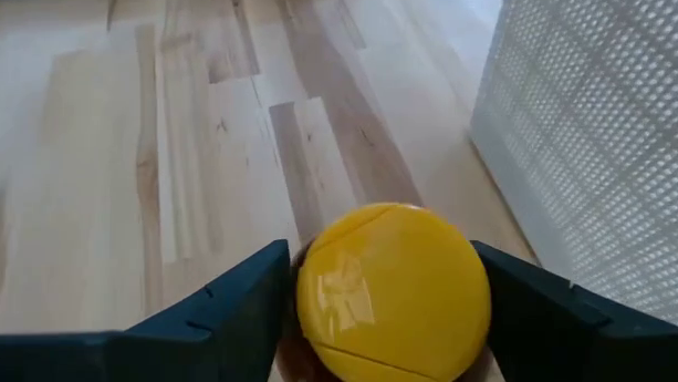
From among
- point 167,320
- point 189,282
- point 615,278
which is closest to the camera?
point 167,320

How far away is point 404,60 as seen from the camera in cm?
32.7

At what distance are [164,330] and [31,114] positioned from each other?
338 millimetres

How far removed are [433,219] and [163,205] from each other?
219 mm

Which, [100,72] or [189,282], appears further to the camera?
[100,72]

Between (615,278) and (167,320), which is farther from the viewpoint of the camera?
(615,278)

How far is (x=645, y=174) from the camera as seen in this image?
132 millimetres

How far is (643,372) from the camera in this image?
49 millimetres

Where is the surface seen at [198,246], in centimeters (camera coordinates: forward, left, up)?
(23.6, 9.2, -3.6)

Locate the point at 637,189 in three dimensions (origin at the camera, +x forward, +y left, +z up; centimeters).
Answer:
(13.8, -11.8, 0.0)

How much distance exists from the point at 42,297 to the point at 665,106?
322 mm

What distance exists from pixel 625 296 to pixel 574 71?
0.344ft

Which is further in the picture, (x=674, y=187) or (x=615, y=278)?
(x=615, y=278)

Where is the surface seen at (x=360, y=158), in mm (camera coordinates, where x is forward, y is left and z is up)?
(270, -16, 24)

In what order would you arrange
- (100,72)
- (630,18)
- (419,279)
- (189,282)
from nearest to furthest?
1. (419,279)
2. (630,18)
3. (189,282)
4. (100,72)

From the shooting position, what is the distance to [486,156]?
0.26 metres

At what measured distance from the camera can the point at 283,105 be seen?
30.0 centimetres

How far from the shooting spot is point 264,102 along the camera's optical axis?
30.2 centimetres

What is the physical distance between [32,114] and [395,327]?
1.161 feet

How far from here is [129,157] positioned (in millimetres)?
274

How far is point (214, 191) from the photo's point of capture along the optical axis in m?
0.26

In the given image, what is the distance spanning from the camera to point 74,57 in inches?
13.18

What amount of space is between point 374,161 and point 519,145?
100 mm
